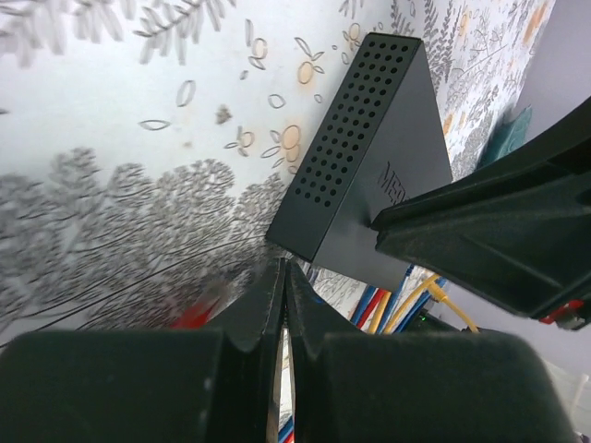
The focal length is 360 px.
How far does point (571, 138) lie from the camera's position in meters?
0.149

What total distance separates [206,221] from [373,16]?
0.370 feet

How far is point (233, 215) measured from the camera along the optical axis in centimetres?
13.2

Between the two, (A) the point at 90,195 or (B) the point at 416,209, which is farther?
(B) the point at 416,209

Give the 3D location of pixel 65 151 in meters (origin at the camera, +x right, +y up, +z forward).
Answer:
(-0.049, 0.016, 0.079)

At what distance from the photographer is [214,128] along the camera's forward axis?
0.110m

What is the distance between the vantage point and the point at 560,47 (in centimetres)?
51.4

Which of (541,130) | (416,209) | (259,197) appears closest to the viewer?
(259,197)

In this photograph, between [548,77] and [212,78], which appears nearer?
[212,78]

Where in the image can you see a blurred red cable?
(194, 318)

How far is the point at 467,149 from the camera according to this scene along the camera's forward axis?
1.308ft

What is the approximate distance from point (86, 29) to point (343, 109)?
0.333 ft

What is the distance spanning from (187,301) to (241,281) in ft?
0.091

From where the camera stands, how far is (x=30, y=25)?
0.218 feet

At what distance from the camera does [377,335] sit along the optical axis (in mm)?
33

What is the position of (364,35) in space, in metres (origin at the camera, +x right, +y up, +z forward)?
(0.033, 0.081, 0.154)

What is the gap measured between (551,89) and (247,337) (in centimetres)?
66.0

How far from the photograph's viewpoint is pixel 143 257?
0.354ft
